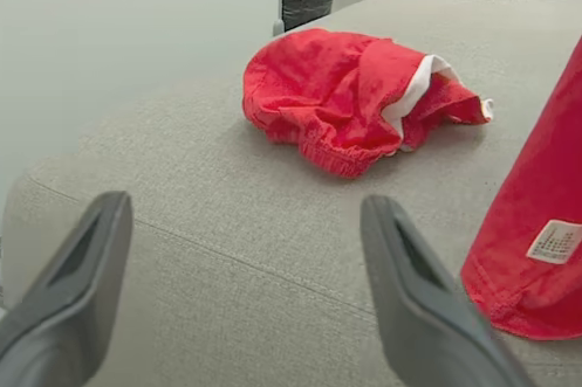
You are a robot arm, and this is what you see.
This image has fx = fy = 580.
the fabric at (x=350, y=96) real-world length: 17.0 cm
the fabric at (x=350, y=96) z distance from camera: 44.9 cm
